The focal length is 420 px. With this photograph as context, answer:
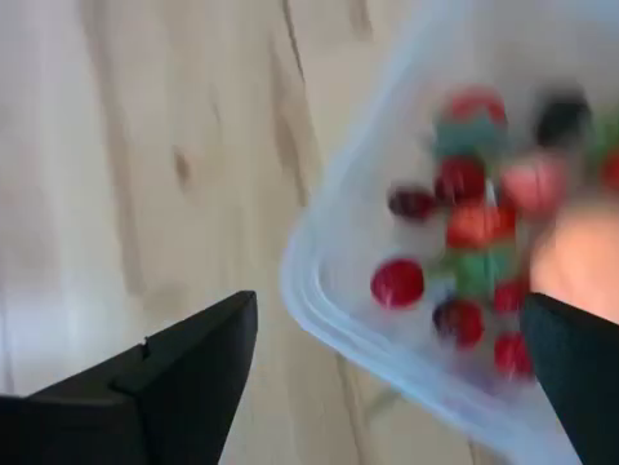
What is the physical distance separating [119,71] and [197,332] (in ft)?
0.860

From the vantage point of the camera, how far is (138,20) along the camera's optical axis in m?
0.287

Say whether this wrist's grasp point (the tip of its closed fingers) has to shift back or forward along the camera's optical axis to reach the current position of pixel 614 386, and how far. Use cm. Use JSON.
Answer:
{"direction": "back", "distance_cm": 4.0}

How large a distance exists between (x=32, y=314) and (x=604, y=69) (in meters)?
0.365

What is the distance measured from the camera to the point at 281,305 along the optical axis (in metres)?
0.240

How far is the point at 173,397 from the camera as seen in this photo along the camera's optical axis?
69 mm

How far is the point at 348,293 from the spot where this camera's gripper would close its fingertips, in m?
0.124

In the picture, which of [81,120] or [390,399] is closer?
[390,399]

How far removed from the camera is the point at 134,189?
0.279 m

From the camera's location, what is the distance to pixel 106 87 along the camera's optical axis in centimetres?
29.0

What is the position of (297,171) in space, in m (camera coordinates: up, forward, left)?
(0.036, 0.248, 0.006)

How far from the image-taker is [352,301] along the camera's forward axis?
23.0cm

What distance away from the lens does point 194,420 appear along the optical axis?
76 millimetres

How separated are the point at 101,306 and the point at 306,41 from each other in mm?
208

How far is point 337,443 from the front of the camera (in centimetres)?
22.2

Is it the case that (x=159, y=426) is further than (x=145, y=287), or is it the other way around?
(x=145, y=287)

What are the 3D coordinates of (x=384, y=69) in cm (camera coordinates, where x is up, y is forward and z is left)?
(9.5, 23.9, -4.4)

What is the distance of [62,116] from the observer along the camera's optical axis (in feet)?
0.967

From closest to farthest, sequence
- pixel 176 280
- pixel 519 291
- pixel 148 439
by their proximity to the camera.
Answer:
1. pixel 148 439
2. pixel 519 291
3. pixel 176 280

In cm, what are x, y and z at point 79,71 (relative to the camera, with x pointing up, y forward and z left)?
(10.7, 29.5, 15.2)

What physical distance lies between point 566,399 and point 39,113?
13.32 inches

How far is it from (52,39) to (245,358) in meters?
0.303

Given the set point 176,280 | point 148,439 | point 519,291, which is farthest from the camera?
point 176,280

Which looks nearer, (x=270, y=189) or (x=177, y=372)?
(x=177, y=372)

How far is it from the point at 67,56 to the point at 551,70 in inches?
12.02

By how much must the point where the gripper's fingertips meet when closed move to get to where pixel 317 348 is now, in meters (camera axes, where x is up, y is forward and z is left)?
(-0.044, 0.123, 0.017)

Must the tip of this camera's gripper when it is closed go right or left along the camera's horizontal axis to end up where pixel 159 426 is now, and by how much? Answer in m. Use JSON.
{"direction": "left", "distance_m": 0.044}
